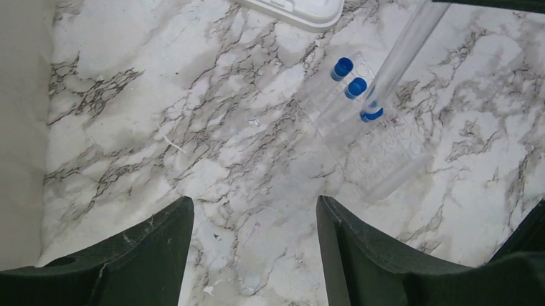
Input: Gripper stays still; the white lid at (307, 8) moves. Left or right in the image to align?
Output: Left.
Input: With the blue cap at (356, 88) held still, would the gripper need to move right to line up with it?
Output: Yes.
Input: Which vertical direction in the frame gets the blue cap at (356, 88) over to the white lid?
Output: Up.
